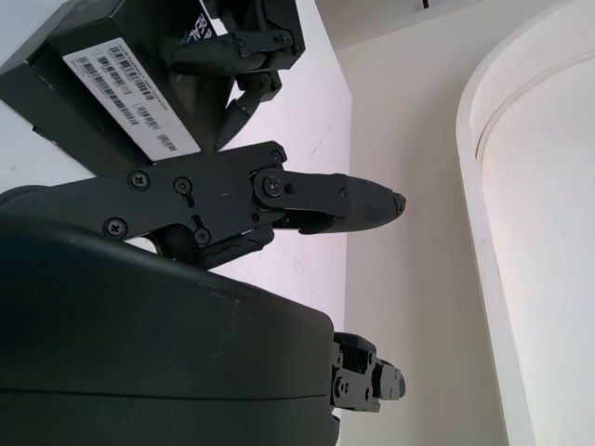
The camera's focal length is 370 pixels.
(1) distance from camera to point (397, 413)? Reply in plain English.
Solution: Measured from the camera, point (397, 413) is 595 mm away.
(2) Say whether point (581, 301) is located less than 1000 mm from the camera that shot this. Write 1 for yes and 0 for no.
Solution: 1
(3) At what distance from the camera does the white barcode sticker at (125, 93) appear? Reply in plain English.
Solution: The white barcode sticker at (125, 93) lies at roughly 212 mm from the camera.
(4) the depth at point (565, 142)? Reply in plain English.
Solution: Point (565, 142) sits 691 mm from the camera.
